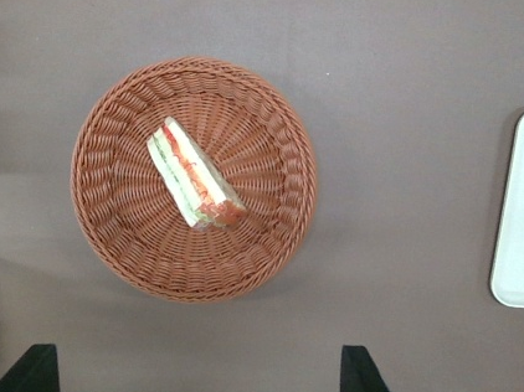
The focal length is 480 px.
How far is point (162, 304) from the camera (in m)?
0.654
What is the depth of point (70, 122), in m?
0.617
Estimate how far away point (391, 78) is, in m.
0.598
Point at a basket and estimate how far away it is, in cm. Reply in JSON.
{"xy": [131, 211], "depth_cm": 62.0}
